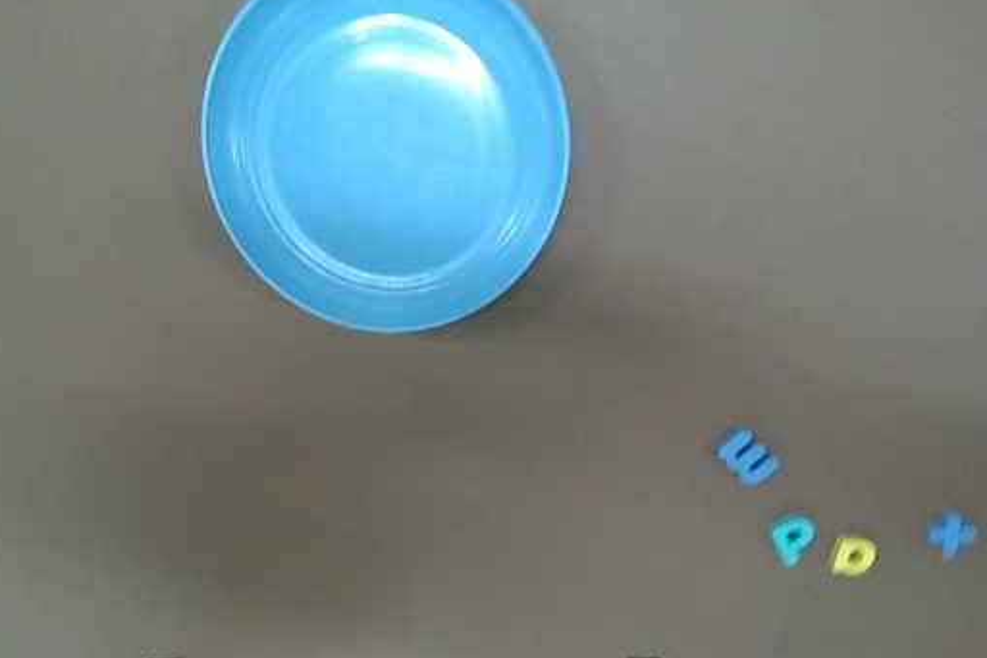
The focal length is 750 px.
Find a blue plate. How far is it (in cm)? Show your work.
Position in the image: (386, 118)
Edges: (203, 137), (567, 137)
Apparent span = 567 - 203 = 364 px
True span ~ 19.3 cm
Depth = focal length * true span / apparent span = 750 * 19.3 / 364 = 39.8 cm
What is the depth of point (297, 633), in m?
0.533
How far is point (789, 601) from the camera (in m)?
0.508
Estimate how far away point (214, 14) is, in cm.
39.7
